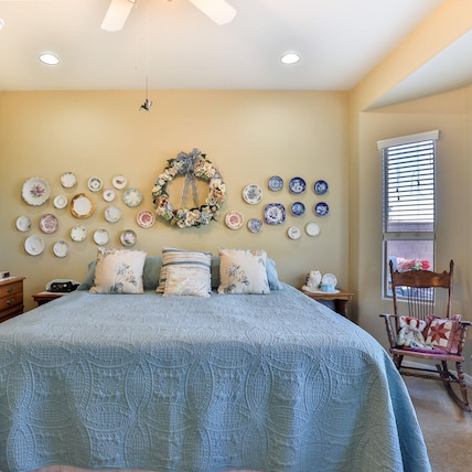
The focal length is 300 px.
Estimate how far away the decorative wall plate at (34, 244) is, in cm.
321.7
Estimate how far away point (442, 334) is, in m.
2.340
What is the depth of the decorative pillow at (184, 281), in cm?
250.6
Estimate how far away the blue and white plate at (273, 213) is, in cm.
317.8
